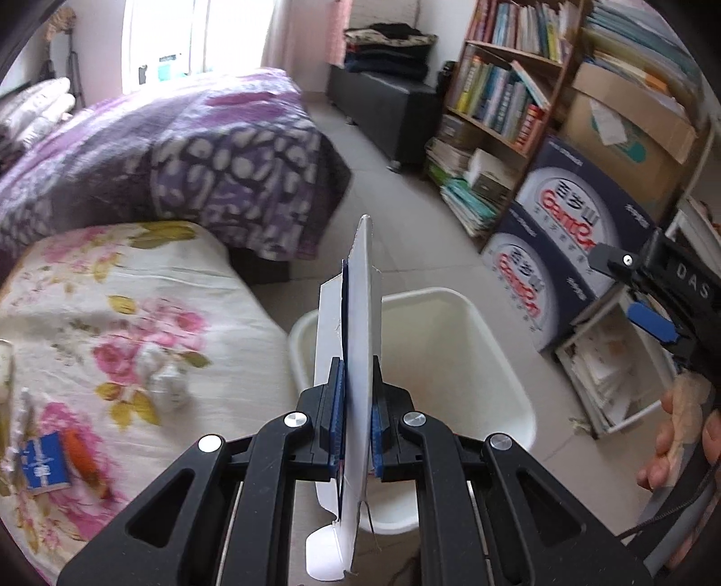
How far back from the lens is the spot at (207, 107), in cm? I'd say 45.4 centimetres.
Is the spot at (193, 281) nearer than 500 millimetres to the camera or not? yes
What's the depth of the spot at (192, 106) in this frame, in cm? Estimated at 46.9 centimetres.
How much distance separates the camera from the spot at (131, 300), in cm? 24.2 centimetres from the camera.
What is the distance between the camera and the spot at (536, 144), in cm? Looks like 53.4 centimetres.
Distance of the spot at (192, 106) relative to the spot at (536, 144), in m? Around 0.883 metres.
